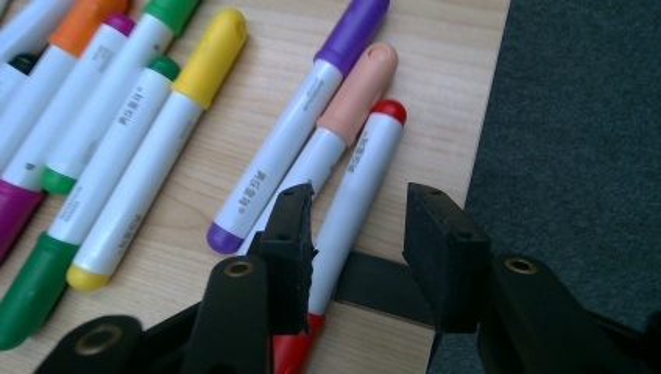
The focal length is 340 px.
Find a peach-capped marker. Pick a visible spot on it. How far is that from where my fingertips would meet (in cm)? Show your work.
Where the fingertips would meet: pixel (356, 206), depth ≈ 11.2 cm
Peach-capped marker: pixel (340, 122), depth ≈ 14.1 cm
Ahead = object depth − fingertip depth = 14.1 − 11.2 = 2.9 cm
Right of the fingertips ≈ -0.4 cm
Down from the fingertips ≈ -3.3 cm
Straight-line distance = √(ahead² + right² + down²) = √(2.9² + (-0.4)² + (-3.3)²) = 4.4 cm
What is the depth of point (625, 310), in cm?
72.4
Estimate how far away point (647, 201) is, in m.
0.767
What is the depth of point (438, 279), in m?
0.075
